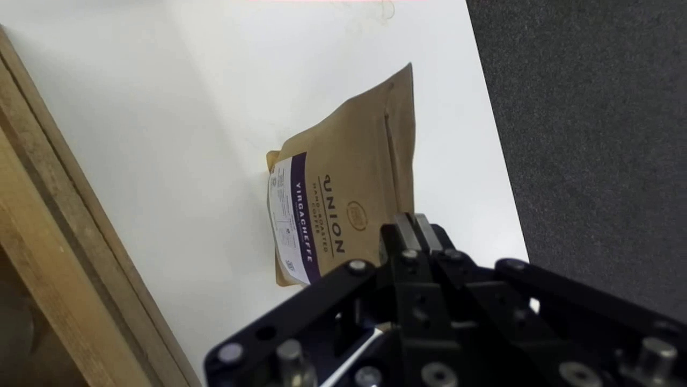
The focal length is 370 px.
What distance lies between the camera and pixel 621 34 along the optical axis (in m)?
1.529

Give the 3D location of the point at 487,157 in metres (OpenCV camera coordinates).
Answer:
(0.176, -0.042, 0.435)

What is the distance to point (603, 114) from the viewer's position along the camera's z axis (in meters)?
1.517

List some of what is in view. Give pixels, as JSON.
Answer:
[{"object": "bag", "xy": [349, 177]}]

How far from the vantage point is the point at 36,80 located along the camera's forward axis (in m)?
0.288

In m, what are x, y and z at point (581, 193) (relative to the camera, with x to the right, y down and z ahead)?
(0.992, 0.001, 1.498)

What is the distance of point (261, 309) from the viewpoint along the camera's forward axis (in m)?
0.356

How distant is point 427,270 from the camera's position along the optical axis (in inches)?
4.49

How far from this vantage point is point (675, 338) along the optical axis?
0.087 meters

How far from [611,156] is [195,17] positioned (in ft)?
5.783

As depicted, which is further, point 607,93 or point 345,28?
point 607,93

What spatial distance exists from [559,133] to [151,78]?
1.537 metres

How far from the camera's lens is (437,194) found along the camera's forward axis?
0.416 meters

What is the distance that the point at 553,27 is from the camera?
1.410m

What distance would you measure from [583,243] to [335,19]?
158.3 cm

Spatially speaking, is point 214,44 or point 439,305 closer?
point 439,305

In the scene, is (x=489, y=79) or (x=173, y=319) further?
(x=489, y=79)

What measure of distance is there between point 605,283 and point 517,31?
111.5 cm
